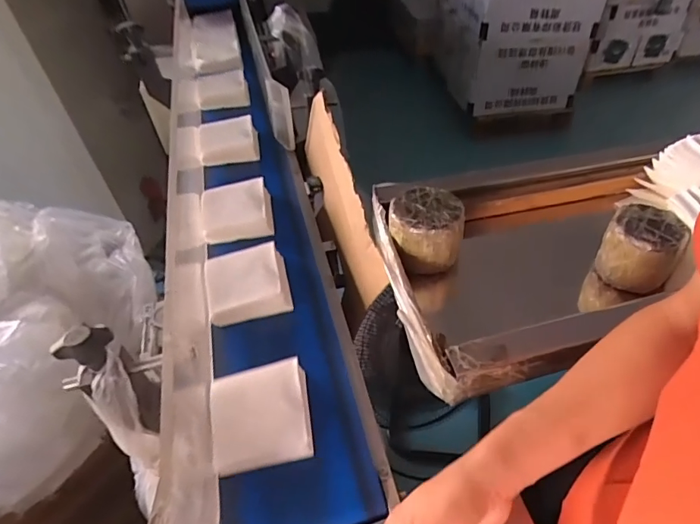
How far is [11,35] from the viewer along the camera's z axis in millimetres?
1372

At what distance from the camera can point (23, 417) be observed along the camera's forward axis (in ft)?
2.331

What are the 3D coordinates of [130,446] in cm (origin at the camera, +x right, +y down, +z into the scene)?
(-23.1, 20.2, 53.8)

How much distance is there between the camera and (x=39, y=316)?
2.671 ft

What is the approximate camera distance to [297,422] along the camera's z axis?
46.0cm

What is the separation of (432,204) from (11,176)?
5.301 ft

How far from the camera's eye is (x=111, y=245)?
1.026 meters

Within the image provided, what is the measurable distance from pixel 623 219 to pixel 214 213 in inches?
21.89

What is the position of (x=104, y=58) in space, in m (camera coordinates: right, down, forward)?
(-0.730, -0.617, 1.635)

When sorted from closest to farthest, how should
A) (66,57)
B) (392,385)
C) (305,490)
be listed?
(305,490) → (392,385) → (66,57)

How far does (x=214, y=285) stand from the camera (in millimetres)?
600

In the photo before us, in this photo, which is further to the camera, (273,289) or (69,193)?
(69,193)

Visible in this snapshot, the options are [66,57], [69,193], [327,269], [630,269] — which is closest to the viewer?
[630,269]

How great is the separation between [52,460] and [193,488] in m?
0.445

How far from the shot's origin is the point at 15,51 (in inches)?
55.12

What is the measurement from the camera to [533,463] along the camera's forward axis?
0.331 m

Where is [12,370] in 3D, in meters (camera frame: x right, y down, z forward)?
(-0.456, 0.155, 0.721)

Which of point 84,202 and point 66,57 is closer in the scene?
point 66,57

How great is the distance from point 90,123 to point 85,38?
237 mm

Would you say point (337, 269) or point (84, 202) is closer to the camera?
point (337, 269)

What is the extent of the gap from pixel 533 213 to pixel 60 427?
76.1 cm

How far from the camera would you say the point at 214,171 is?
2.825 ft

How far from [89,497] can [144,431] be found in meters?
0.417
